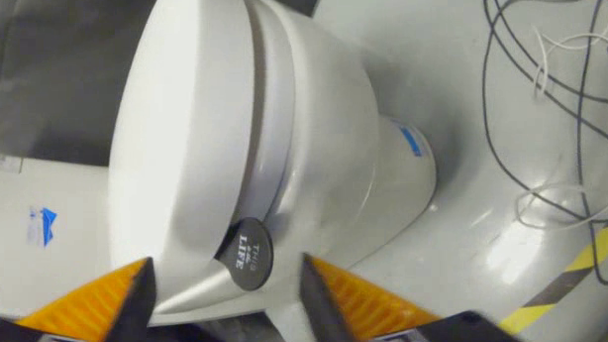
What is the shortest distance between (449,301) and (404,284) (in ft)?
0.323

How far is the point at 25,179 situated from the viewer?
0.416 metres

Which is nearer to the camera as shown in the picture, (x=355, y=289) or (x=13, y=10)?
(x=355, y=289)

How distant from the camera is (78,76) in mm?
522

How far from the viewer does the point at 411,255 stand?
1.748 ft

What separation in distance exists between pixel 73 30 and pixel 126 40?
11.5cm

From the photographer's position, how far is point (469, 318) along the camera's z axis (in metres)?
0.086

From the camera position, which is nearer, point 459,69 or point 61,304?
point 61,304

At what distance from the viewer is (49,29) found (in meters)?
0.420

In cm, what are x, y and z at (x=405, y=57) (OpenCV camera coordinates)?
(20.0, -23.2, 55.7)

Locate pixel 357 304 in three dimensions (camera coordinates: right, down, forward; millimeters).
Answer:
(22, 57, 112)

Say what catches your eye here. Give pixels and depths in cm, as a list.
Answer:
- white toilet (326, 135): 21.5 cm
- tank (29, 236): 36.6 cm

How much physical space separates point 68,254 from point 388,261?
544 mm

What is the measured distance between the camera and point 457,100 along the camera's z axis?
477 millimetres

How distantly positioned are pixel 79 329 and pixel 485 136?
0.518 m

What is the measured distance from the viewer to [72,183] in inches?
18.82

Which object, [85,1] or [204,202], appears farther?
[85,1]

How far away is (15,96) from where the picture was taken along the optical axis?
0.464 metres
